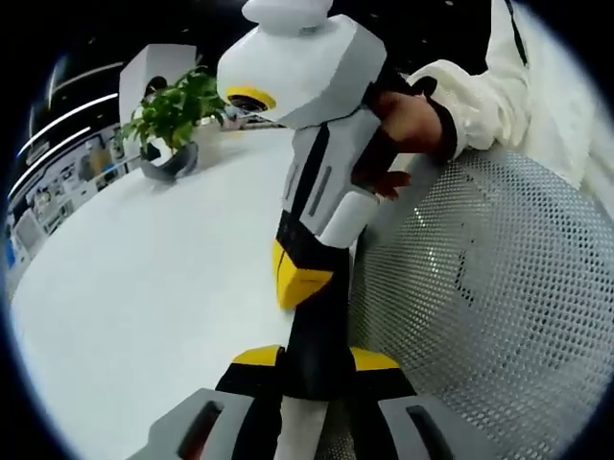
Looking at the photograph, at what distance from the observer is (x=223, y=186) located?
0.365m

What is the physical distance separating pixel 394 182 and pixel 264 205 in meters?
0.203

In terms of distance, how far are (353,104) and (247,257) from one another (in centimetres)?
17.7

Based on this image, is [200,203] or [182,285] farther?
[200,203]

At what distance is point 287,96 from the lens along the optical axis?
73 mm

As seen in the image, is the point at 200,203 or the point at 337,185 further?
the point at 200,203

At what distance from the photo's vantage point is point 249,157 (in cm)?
54.4

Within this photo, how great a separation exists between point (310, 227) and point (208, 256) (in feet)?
0.513

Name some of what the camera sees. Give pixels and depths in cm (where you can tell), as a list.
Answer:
- white table [144,287]
- potted plant [173,110]: 34.8 cm
- slim black remote [317,321]: 12.0 cm
- white mesh basket [480,287]

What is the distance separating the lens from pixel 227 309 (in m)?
0.153

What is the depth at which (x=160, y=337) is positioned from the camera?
0.120m

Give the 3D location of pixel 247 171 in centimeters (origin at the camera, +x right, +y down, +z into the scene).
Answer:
(-16.4, -17.3, 43.7)

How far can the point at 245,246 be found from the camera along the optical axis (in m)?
0.219

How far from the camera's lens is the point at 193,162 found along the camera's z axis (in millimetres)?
441

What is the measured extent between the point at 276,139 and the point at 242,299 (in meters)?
0.825

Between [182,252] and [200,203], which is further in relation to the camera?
[200,203]

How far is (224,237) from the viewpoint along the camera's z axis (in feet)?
0.762

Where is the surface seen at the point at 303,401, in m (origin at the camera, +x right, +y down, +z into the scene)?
(-0.008, 0.099, 0.100)
